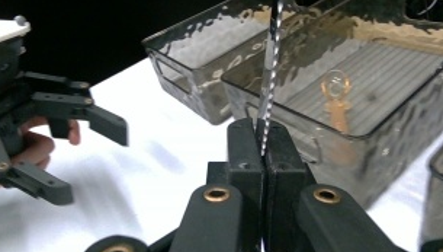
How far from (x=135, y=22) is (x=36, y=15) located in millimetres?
306

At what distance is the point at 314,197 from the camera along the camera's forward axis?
69 millimetres

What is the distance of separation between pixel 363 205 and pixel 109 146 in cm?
29.9

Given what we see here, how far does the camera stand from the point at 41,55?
96.8 centimetres

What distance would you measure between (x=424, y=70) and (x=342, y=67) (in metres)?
0.089

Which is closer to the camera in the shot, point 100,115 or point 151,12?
point 100,115

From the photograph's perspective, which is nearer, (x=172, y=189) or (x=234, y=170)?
(x=234, y=170)

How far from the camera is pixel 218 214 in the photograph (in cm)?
6.2

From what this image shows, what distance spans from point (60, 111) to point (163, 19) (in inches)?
38.35

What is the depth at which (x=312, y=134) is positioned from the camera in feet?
0.737

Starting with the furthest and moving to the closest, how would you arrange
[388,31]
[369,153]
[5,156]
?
1. [388,31]
2. [5,156]
3. [369,153]

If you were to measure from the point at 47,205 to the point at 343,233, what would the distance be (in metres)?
0.363

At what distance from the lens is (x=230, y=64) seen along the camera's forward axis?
0.344 meters

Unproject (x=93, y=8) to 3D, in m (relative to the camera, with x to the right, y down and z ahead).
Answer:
(-0.412, -0.379, 1.006)

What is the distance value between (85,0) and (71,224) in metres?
0.880

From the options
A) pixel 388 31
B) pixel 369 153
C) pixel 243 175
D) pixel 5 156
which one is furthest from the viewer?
pixel 388 31

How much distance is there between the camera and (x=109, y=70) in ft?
3.665

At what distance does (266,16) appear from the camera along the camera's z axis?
543 millimetres

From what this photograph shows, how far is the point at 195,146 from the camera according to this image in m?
0.354

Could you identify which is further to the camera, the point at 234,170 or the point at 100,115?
the point at 100,115

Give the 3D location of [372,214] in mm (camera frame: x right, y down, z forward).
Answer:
(112, 66, 235)

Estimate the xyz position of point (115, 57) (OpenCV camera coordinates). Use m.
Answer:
(-0.374, -0.241, 1.109)

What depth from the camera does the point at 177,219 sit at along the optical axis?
281mm
